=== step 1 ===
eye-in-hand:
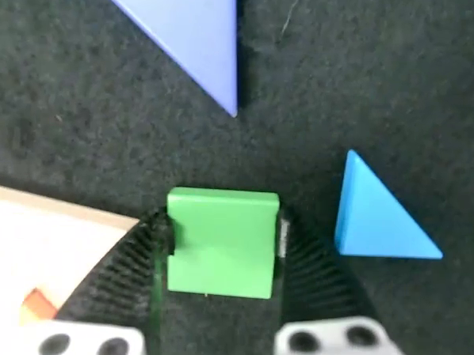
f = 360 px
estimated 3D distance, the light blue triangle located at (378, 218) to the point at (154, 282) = 0.07 m
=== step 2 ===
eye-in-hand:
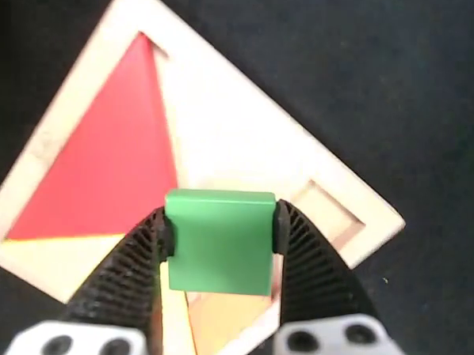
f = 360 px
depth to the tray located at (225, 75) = 0.12 m
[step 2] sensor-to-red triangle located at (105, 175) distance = 0.13 m
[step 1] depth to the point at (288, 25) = 0.10 m
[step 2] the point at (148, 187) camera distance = 0.14 m
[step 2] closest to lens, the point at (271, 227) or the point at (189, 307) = the point at (271, 227)
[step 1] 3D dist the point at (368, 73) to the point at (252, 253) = 0.07 m
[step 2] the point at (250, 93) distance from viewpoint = 0.13 m
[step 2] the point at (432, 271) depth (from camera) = 0.16 m
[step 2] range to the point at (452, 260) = 0.16 m
